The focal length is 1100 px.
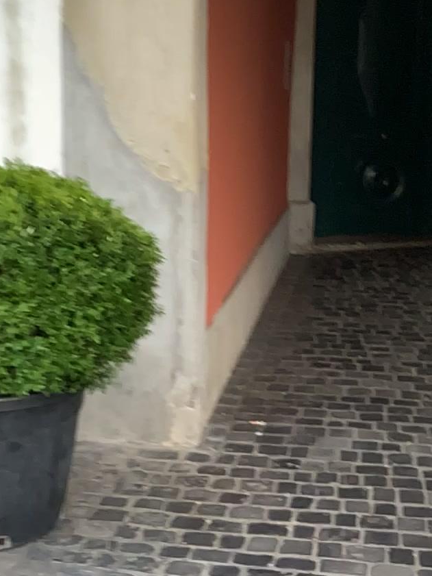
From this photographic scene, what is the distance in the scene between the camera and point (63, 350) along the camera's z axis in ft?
8.95

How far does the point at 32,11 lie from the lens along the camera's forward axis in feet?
11.4

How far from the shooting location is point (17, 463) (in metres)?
2.93

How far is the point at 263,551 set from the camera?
2997 mm

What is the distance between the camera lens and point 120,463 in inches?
141

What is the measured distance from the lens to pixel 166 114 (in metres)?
3.46

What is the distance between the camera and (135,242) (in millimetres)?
3015

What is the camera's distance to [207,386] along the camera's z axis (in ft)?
12.6
